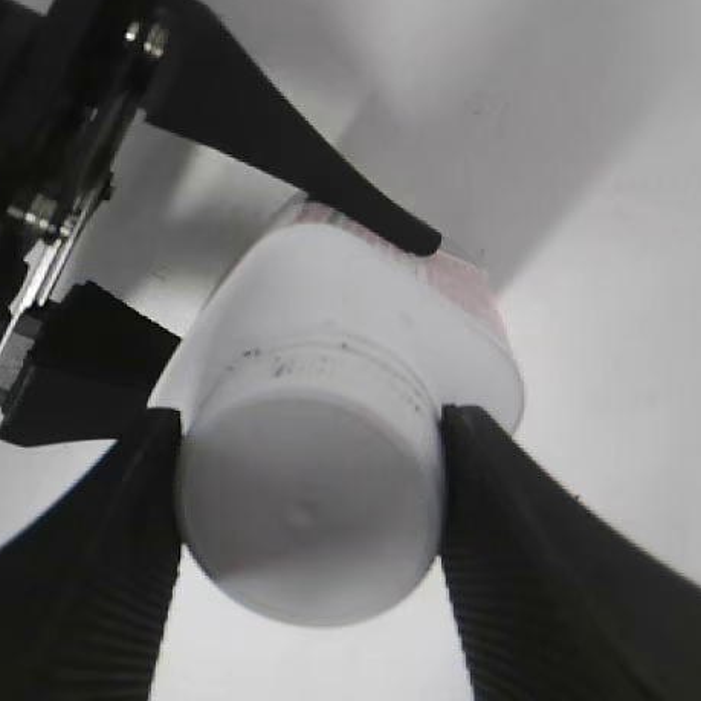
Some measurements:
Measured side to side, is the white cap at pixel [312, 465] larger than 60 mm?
No.

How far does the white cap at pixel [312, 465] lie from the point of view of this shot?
9 cm.

